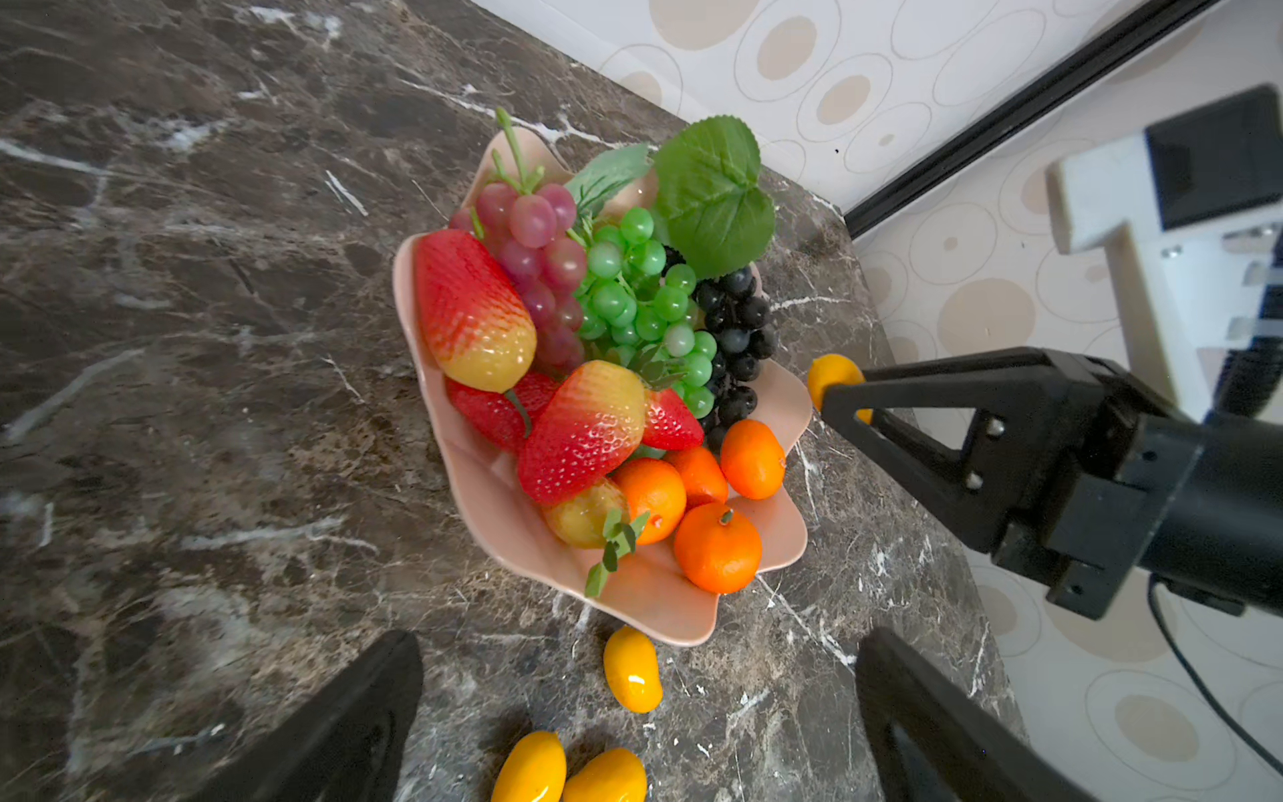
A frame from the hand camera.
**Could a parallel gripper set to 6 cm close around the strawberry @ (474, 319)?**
Yes

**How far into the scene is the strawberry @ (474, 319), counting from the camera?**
15.9 cm

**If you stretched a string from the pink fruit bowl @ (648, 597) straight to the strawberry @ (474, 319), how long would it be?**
13.2 cm

